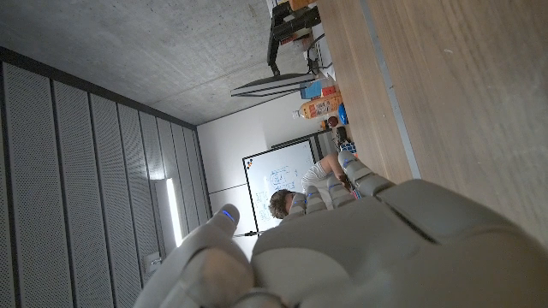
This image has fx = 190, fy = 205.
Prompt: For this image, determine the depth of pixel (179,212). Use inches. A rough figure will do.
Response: 75 inches

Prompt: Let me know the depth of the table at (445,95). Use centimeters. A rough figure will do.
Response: 16 centimeters

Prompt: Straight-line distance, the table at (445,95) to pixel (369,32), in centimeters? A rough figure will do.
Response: 16 centimeters

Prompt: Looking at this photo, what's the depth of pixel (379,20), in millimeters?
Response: 235 millimeters

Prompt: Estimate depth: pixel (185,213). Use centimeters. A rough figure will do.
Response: 198 centimeters

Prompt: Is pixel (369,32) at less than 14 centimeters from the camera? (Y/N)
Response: N

